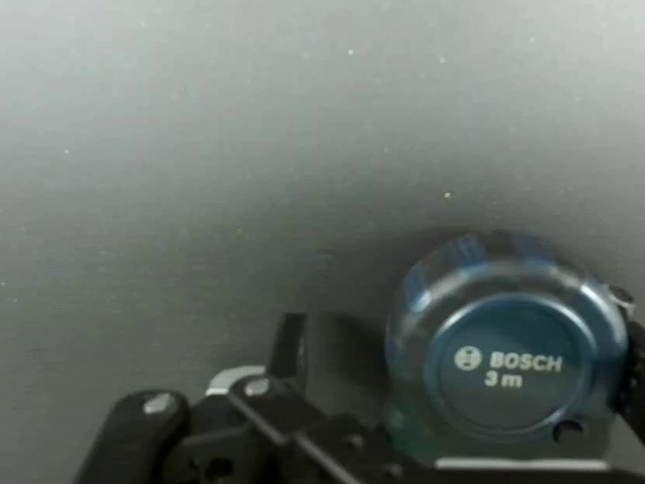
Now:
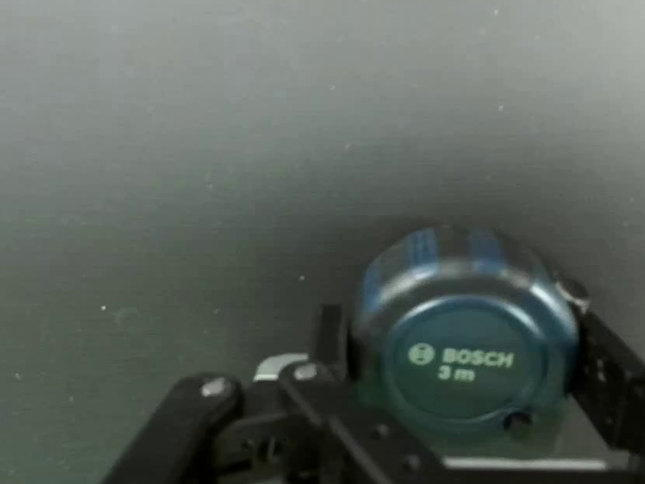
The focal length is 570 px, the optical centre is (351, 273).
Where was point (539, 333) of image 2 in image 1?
moved
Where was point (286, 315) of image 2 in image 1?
out of view
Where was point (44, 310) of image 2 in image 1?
out of view
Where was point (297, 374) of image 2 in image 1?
on the gripper
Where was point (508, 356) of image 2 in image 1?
moved
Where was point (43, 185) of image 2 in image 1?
out of view
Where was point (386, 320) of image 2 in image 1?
moved
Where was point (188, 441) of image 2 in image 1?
on the gripper
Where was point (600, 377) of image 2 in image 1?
on the gripper
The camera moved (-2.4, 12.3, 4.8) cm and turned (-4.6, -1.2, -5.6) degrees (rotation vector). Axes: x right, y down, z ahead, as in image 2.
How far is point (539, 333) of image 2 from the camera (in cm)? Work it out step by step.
In image 1: it moved, so can't triangulate
Depth by eye: about 13.7 cm
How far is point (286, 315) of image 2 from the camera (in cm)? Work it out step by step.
In image 1: out of view, so can't triangulate
Depth by eye: about 18.8 cm
